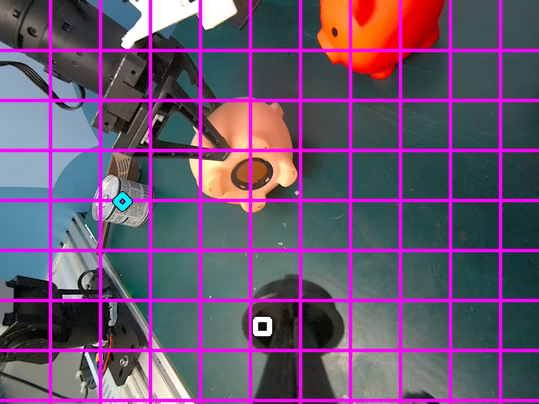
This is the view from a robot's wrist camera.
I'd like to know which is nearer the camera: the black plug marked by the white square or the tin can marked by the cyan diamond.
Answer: The black plug is nearer the lens.
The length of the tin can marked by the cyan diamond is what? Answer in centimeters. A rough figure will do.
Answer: Probably 10 cm.
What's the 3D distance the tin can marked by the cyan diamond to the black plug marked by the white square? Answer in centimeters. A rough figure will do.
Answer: Roughly 41 cm in a straight line.
